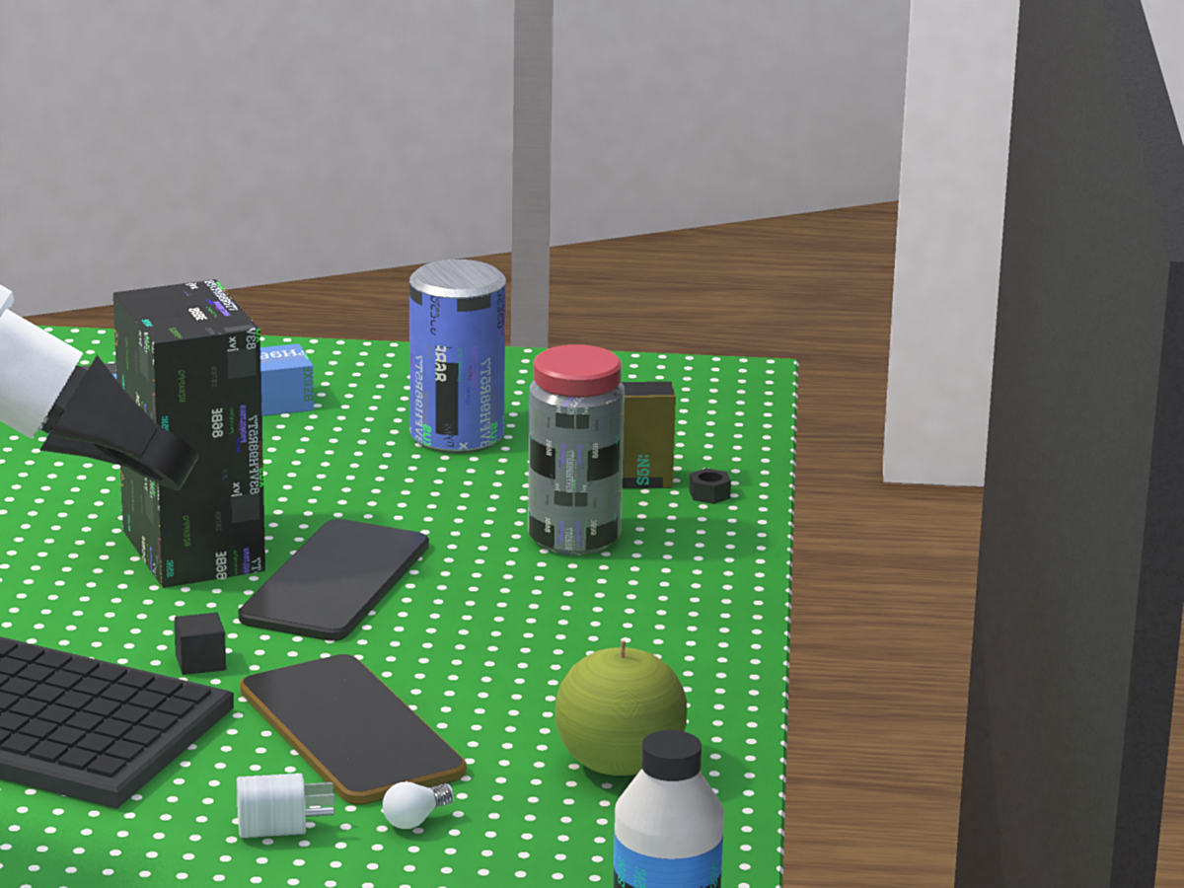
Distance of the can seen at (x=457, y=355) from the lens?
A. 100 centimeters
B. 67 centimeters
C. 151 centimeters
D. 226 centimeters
D
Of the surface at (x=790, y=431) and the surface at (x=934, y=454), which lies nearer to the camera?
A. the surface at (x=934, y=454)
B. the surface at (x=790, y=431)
B
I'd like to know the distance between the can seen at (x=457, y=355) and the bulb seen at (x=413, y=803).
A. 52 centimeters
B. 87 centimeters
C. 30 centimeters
A
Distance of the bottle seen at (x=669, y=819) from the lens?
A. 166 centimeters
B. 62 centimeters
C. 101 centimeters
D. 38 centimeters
A
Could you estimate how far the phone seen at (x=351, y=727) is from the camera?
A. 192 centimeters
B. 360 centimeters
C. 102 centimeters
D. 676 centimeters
A
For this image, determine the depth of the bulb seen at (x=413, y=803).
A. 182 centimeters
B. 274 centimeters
A
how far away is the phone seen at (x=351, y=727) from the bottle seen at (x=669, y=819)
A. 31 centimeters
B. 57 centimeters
A
